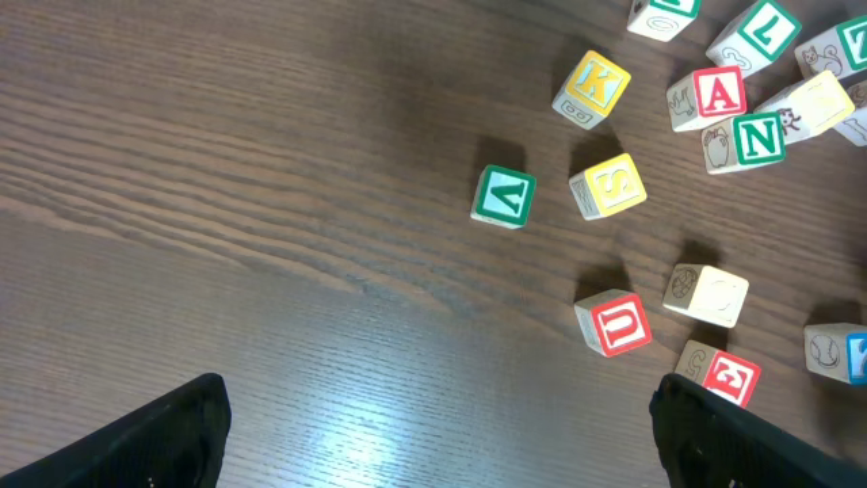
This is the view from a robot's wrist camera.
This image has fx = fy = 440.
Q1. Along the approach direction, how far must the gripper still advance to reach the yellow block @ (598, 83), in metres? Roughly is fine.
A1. approx. 0.21 m

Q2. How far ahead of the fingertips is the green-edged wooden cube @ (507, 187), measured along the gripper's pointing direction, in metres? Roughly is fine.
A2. approx. 0.17 m

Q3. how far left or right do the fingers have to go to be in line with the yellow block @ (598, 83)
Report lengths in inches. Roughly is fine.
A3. 4 in right

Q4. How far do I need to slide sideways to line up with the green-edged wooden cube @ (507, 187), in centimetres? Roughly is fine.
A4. 4 cm right

